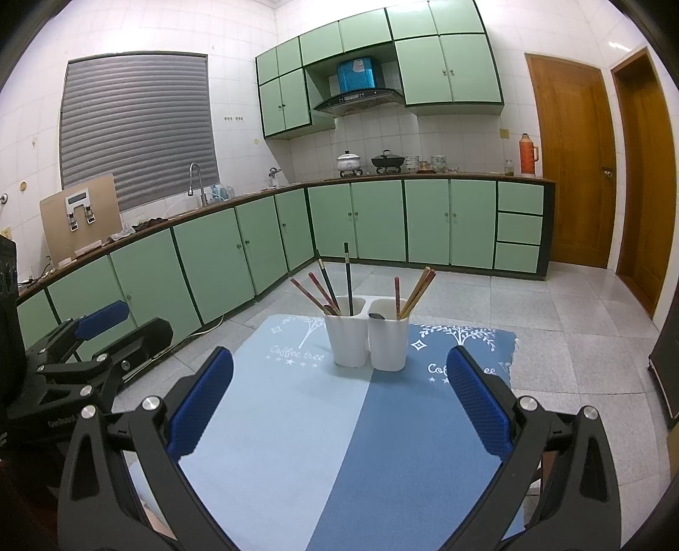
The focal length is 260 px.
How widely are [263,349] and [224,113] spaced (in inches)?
95.16

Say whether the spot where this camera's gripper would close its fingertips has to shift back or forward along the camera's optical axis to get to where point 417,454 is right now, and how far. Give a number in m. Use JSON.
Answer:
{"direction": "forward", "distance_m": 0.163}

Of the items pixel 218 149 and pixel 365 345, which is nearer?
pixel 365 345

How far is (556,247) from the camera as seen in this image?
6.019 ft

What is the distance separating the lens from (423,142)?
83.52 inches

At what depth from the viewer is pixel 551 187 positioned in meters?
1.30

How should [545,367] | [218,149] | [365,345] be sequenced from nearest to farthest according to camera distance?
[365,345], [545,367], [218,149]

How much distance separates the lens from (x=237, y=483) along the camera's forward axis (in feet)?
0.86

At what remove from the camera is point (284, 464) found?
0.976 feet

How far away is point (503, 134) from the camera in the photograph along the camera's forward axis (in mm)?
1712

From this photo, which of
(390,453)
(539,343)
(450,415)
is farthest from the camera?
(539,343)

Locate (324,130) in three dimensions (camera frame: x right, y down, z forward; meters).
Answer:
(-0.171, -1.613, 2.536)

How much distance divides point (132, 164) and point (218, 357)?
7.039 ft

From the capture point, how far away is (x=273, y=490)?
25.6cm

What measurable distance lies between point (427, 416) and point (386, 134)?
2520 mm

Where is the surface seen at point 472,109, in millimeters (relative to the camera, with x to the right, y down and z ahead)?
(1080, -1370, 1592)

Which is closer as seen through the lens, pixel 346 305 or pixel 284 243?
pixel 346 305

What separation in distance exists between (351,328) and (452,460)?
0.27 meters

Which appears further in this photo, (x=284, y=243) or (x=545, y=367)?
(x=284, y=243)

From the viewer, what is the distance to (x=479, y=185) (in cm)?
159.8

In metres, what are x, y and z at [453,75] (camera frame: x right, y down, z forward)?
(0.851, -1.518, 1.374)

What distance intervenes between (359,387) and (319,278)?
5.837 feet

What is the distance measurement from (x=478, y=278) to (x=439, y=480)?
1.84 m

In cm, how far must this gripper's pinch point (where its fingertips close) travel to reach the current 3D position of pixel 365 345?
35.2

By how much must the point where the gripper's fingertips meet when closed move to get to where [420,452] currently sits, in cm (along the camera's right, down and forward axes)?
(11.2, 21.0, 16.5)

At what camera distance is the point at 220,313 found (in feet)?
5.42

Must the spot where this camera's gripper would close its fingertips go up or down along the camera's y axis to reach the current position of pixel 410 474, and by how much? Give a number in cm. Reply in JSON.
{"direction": "down", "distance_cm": 22.6}
